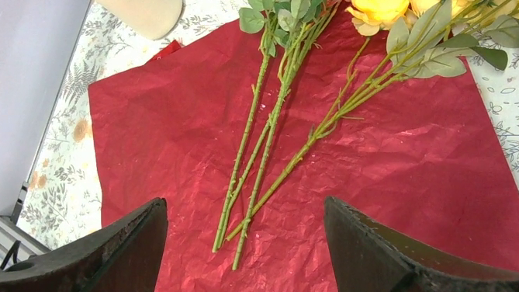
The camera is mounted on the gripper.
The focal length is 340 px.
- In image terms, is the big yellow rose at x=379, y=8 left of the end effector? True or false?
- False.
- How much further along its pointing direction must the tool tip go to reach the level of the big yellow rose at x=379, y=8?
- About 26.2cm.
